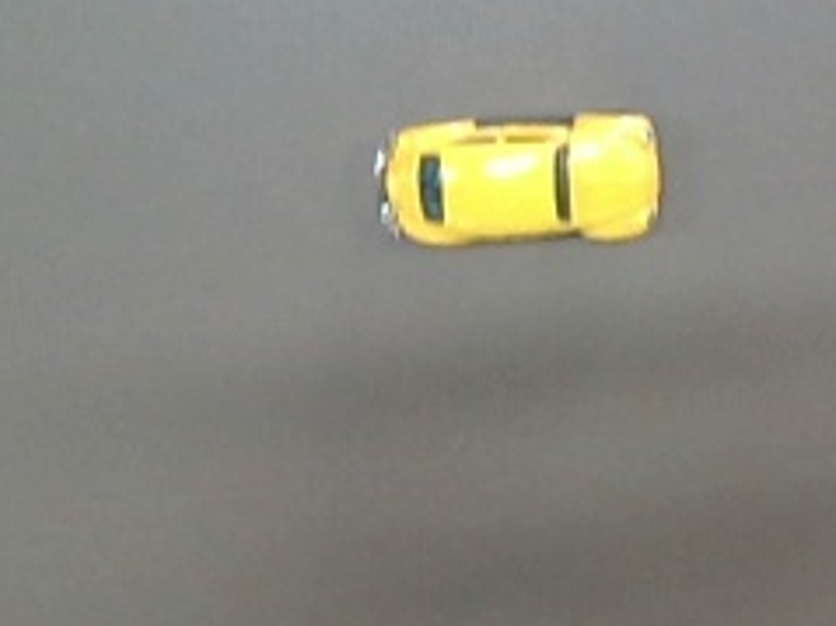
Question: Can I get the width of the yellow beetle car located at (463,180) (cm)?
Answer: 4.3 centimetres.

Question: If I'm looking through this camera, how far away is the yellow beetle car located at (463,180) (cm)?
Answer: 50.0 centimetres.

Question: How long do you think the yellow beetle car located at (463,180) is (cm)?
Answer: 10.7 centimetres.

